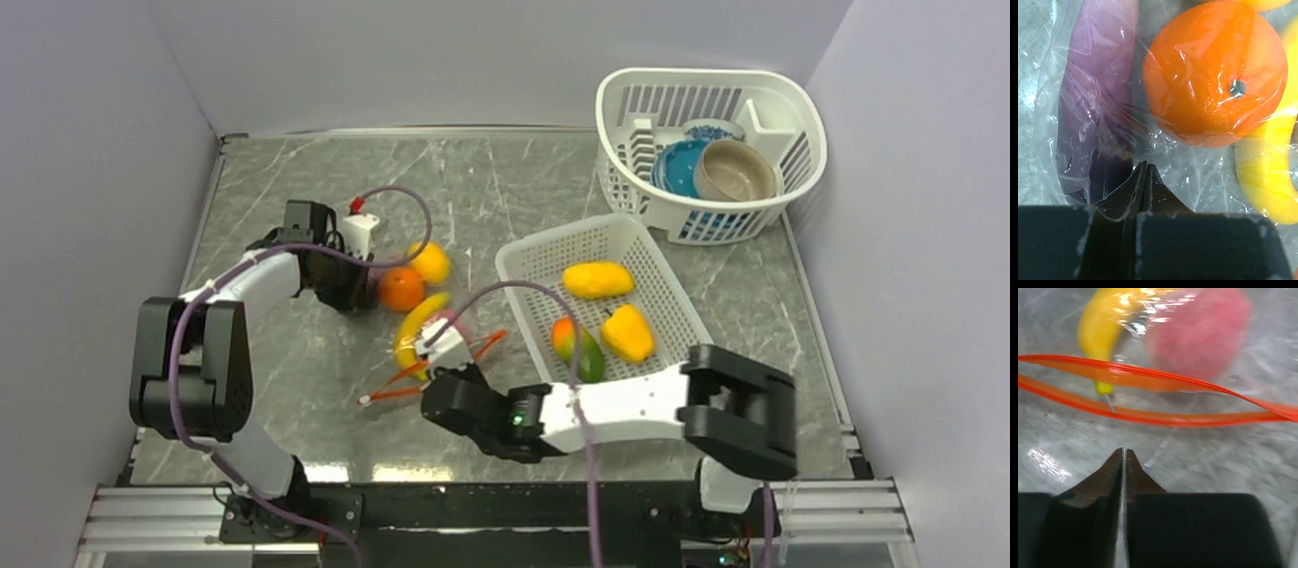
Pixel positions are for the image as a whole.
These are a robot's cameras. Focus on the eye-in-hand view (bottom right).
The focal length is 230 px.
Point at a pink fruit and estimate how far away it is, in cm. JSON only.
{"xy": [1197, 329], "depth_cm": 21.0}
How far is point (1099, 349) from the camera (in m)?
0.19
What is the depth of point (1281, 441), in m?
0.21
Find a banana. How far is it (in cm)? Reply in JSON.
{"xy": [1107, 323], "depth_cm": 18.4}
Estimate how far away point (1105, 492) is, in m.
0.08
